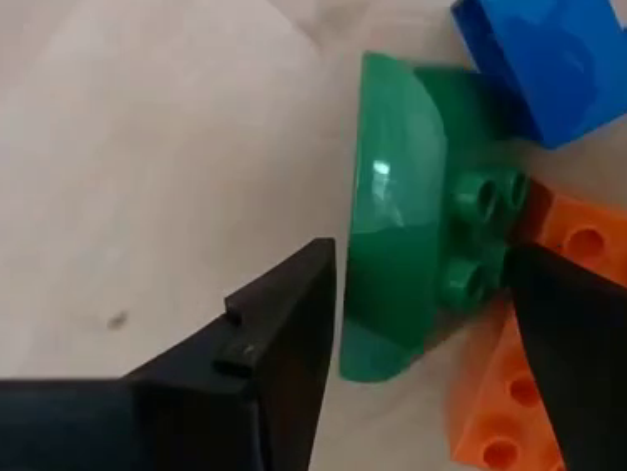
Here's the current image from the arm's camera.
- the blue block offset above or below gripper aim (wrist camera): up by 0.048 meters
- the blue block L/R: right
